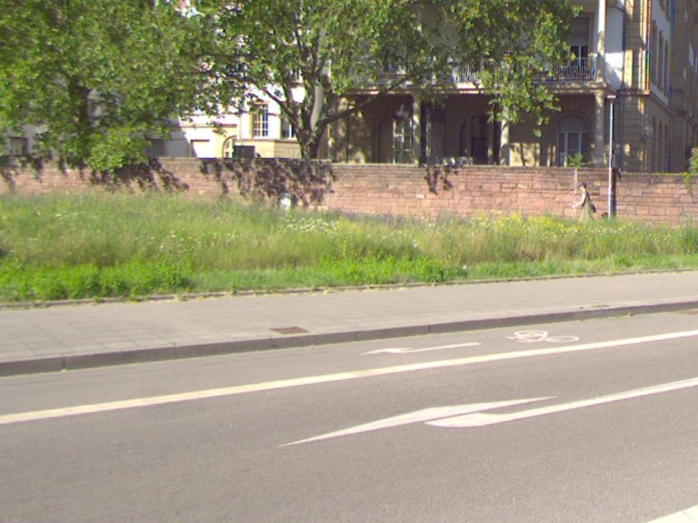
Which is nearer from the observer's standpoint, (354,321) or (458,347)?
(458,347)

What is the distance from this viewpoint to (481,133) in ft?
144

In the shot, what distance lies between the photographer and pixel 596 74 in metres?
40.8

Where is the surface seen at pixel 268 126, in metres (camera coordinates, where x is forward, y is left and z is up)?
(70.61, 5.92, 10.11)

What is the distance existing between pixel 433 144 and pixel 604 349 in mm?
34247

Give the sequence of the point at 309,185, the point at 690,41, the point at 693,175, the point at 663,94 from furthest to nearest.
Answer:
the point at 690,41 > the point at 663,94 > the point at 309,185 > the point at 693,175

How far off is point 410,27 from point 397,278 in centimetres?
2349

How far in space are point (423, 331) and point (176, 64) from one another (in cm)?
2200

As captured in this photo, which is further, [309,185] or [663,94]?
[663,94]

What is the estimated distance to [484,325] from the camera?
11.1 m

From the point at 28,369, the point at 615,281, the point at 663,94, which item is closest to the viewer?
the point at 28,369

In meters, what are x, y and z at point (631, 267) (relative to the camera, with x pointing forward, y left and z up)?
(16.49, -5.46, -0.13)

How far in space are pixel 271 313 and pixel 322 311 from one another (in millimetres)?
644

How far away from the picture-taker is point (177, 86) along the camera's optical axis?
36922mm

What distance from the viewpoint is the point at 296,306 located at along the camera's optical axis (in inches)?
458

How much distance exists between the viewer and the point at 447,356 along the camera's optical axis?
896 cm

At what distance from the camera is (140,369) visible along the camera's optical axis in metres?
8.52

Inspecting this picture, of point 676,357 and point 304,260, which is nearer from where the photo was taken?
point 676,357

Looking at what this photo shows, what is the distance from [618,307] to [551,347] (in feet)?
10.9

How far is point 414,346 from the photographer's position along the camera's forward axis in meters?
9.62

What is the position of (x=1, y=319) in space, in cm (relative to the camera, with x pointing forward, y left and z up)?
(1034, 359, -57)

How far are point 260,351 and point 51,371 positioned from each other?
193 cm

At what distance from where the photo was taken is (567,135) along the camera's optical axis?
4201cm
